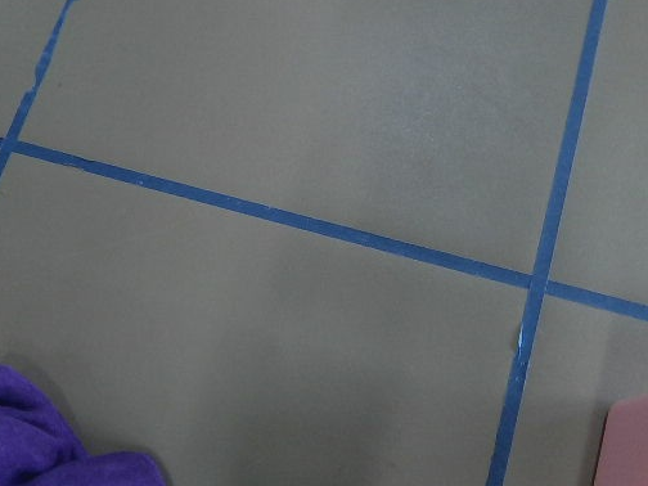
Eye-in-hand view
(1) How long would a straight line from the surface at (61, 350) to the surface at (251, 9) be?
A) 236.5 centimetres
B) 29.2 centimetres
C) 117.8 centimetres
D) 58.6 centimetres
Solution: B
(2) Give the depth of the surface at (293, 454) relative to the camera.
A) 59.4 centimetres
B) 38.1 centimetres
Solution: B
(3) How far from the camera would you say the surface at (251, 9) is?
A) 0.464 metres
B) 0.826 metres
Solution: A
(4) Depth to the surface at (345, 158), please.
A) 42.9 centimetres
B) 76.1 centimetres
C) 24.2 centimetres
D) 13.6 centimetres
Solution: A
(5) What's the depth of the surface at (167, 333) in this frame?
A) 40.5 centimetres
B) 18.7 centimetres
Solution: A
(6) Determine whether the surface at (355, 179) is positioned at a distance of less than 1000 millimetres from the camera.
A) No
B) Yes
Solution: B
